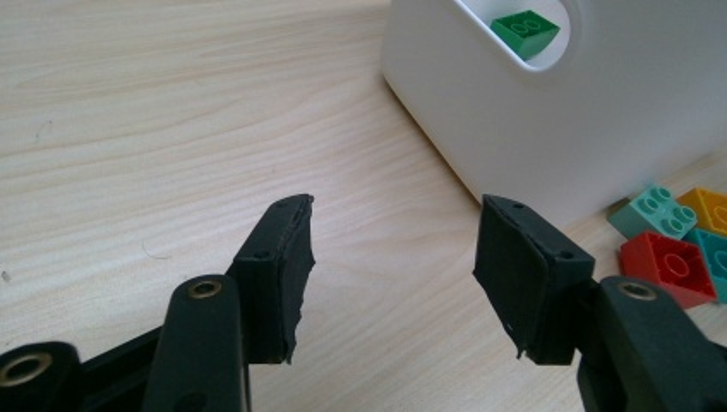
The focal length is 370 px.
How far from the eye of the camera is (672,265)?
199mm

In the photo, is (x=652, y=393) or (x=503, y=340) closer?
(x=652, y=393)

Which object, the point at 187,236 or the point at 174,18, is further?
the point at 174,18

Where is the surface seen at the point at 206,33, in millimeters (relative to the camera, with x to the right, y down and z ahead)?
(-110, -121, 259)

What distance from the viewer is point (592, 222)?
0.748 feet

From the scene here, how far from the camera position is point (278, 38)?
10.61 inches

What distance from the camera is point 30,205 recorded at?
0.170m

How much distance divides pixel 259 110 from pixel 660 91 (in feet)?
0.639

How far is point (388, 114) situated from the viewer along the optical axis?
0.247 meters

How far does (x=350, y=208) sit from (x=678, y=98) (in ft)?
0.463

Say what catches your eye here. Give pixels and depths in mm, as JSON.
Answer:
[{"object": "bin", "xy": [516, 129], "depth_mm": 164}]

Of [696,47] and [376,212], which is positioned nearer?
[696,47]

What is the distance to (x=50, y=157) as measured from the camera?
18.5 cm

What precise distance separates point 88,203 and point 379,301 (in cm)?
14.6

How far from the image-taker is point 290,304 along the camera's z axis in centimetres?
8.0

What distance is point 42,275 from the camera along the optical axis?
0.155 meters

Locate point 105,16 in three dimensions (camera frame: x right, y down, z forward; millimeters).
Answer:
(-174, -128, 249)

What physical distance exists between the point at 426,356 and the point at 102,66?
248mm
